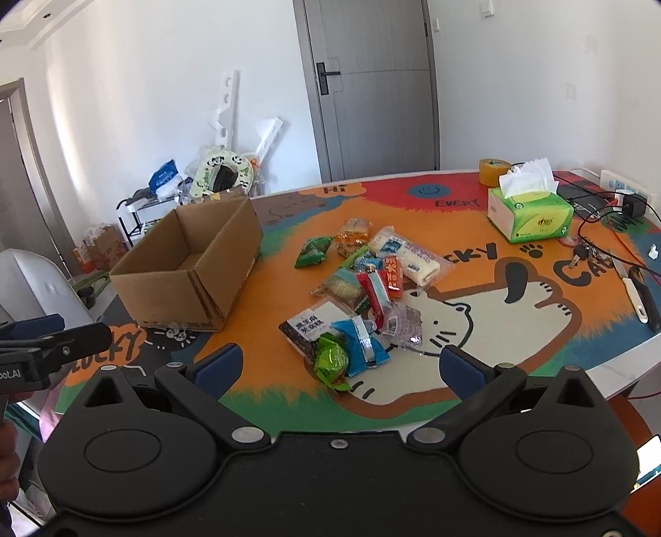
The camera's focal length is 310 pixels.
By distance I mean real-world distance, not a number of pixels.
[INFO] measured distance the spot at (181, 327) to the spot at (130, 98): 222.3 cm
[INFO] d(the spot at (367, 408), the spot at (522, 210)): 35.8 cm
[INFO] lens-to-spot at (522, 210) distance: 40.1 cm
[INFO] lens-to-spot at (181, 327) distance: 37.2 cm
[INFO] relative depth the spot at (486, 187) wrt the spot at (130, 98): -95.7 cm
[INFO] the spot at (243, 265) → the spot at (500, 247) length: 38.5 cm
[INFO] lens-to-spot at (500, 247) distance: 43.3 cm
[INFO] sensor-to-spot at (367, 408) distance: 26.0 cm
